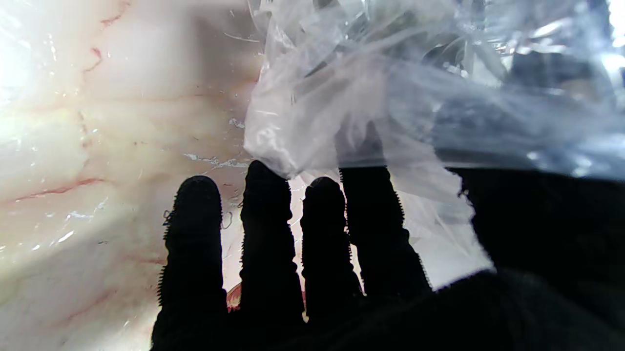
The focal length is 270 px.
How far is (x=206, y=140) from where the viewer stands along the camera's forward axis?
227 mm

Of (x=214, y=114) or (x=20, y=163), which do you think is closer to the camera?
(x=20, y=163)

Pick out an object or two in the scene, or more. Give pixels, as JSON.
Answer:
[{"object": "plastic bag", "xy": [390, 98]}]

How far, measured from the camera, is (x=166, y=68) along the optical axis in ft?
0.646

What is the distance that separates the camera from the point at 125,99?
172mm

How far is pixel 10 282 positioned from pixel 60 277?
19 mm

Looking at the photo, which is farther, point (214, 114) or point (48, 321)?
point (214, 114)

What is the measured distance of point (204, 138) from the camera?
0.225 meters

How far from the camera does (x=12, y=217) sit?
0.416 feet

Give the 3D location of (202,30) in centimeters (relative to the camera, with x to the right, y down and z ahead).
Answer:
(-9.7, -12.0, 22.5)

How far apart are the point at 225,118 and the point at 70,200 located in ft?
0.426

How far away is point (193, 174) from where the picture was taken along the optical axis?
21.6cm

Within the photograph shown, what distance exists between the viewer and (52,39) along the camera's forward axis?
0.140 m

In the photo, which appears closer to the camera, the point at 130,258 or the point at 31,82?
the point at 31,82

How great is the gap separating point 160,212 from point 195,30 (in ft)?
0.489

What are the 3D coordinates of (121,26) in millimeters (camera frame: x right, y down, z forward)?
(-127, -95, 170)

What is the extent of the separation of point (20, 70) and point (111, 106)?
4.1 cm

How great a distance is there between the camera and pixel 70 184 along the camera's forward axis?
0.147m
